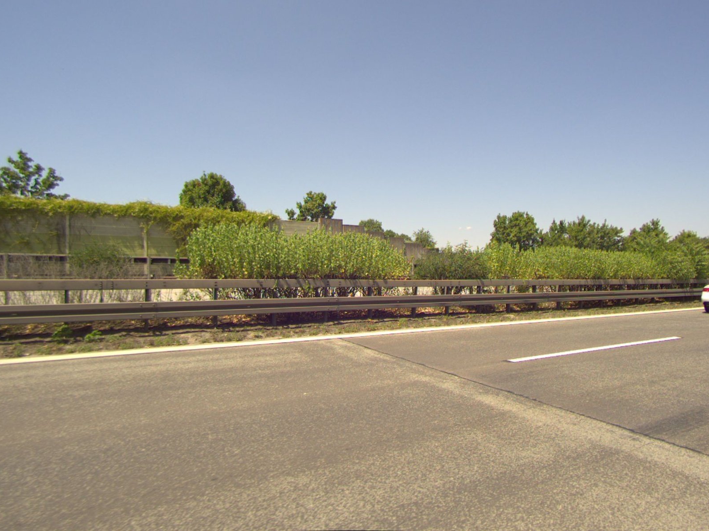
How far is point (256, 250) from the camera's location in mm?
9827

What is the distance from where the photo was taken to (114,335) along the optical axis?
813 centimetres

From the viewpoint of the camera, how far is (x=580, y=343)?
29.3ft

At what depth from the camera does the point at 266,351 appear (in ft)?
25.4

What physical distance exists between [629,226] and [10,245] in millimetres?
70907

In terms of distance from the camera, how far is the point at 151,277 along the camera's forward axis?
10.4 metres

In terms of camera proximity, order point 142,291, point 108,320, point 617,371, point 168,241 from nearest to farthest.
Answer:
point 617,371
point 108,320
point 142,291
point 168,241

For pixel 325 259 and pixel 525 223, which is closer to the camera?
pixel 325 259

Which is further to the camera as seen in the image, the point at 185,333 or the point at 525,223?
the point at 525,223

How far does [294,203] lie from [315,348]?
108ft

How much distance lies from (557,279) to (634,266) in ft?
17.2

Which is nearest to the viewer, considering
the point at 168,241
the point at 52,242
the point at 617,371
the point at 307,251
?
the point at 617,371

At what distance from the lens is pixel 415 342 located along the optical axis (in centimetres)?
876

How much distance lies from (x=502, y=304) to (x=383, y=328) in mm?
5972

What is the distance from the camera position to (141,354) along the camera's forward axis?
738 centimetres

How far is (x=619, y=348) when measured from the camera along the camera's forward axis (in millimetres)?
8378

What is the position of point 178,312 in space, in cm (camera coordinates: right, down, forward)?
(-346, 88, 858)

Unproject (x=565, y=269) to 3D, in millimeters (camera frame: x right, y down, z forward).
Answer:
(7680, 131, 15860)

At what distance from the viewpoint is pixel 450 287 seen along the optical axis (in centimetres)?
1367

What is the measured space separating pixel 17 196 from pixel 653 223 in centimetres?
7206

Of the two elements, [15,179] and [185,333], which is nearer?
[185,333]

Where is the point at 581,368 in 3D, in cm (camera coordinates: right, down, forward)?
(344, 150, 660)

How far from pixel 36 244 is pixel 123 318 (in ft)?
68.7
